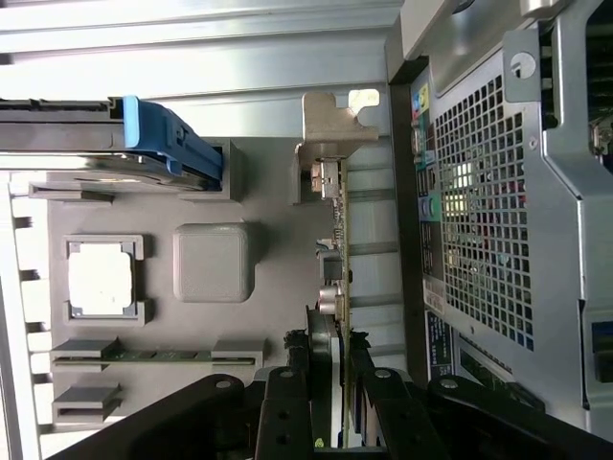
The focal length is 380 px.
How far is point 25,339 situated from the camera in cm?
28.5

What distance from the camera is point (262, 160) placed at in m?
0.274

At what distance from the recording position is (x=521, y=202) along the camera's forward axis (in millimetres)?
145

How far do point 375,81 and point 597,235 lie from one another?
20.0 centimetres

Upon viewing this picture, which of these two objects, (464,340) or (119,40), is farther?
(119,40)

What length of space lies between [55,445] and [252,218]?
0.236 meters

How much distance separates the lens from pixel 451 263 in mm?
217

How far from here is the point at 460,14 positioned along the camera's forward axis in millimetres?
216

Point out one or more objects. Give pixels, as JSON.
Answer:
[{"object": "gpu", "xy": [337, 254]}]

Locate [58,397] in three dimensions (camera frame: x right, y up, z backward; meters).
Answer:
(-0.174, -0.115, -0.263)

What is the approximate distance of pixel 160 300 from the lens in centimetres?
27.8

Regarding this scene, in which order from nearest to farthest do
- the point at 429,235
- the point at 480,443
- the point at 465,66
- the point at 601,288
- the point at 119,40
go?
1. the point at 480,443
2. the point at 601,288
3. the point at 465,66
4. the point at 429,235
5. the point at 119,40

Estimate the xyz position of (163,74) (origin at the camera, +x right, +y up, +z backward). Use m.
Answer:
(-0.105, 0.119, -0.277)

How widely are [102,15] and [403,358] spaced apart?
0.341 m

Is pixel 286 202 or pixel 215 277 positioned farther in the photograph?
pixel 286 202

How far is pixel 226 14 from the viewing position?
0.274 metres

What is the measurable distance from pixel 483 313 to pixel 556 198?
0.255 ft

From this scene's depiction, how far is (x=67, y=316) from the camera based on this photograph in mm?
263
